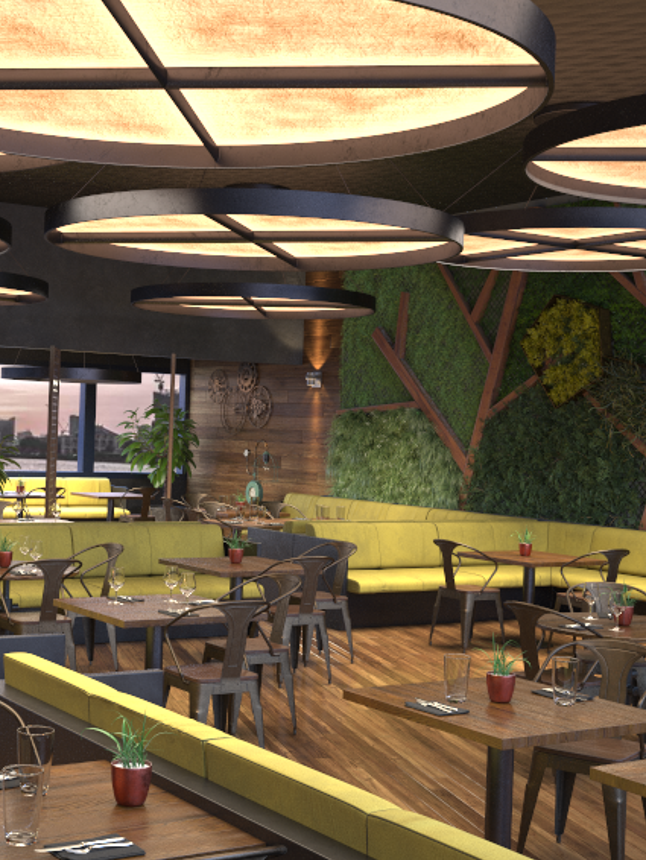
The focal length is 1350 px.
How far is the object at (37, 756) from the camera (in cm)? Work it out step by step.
Endpoints: (50, 726), (44, 794)
Actual span ≈ 19.0 cm
Span in the image = √((50 − 44)² + (794 − 726)²) = 68 px
Distance from the camera = focal length × actual span ÷ span in the image = 1350 × 19.0 ÷ 68 = 377.2 cm
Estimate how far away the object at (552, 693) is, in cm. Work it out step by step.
Endpoints: (532, 690), (594, 699)
Actual span ≈ 25.3 cm
Span in the image = √((594 − 532)² + (699 − 690)²) = 63 px
Distance from the camera = focal length × actual span ÷ span in the image = 1350 × 25.3 ÷ 63 = 542.1 cm
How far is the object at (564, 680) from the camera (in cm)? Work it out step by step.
Endpoints: (564, 656), (566, 706)
Actual span ≈ 19.6 cm
Span in the image = √((566 − 564)² + (706 − 656)²) = 50 px
Distance from the camera = focal length × actual span ÷ span in the image = 1350 × 19.6 ÷ 50 = 529.2 cm
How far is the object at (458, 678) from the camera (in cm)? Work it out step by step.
Endpoints: (456, 652), (454, 704)
Actual span ≈ 19.9 cm
Span in the image = √((456 − 454)² + (704 − 652)²) = 52 px
Distance from the camera = focal length × actual span ÷ span in the image = 1350 × 19.9 ÷ 52 = 516.6 cm
